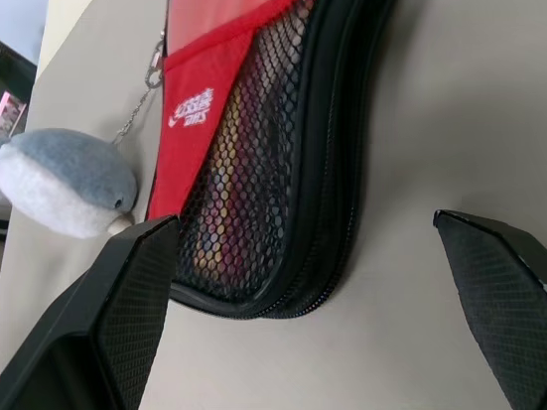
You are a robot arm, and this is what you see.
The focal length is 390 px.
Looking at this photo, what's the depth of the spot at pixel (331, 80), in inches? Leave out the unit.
4.8
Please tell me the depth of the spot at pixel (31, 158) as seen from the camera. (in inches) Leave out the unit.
9.1
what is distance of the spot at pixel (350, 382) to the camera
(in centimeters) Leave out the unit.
12.2
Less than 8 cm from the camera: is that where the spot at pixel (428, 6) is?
No.
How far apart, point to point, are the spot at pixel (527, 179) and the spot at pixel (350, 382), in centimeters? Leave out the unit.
7.7
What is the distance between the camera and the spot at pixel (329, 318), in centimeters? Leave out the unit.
13.1
